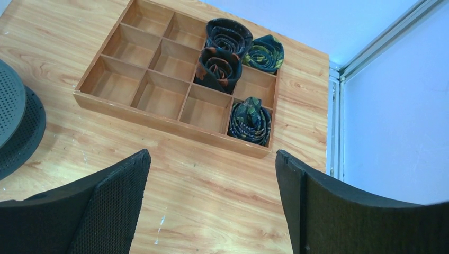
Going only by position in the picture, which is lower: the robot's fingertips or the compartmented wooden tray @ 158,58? In the picture, the robot's fingertips appear lower than the compartmented wooden tray @ 158,58.
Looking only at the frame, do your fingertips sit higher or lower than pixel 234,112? In the frame, the fingertips appear lower than pixel 234,112.
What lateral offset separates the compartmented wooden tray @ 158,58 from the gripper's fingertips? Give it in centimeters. 12.9cm to the left or so.
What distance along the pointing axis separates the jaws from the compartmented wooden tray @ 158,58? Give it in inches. The compartmented wooden tray @ 158,58: 13.1in.
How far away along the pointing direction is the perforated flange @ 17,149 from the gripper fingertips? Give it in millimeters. The perforated flange @ 17,149 is 107mm ahead.
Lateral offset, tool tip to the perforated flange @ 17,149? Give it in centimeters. I'd say 29.8cm to the left.
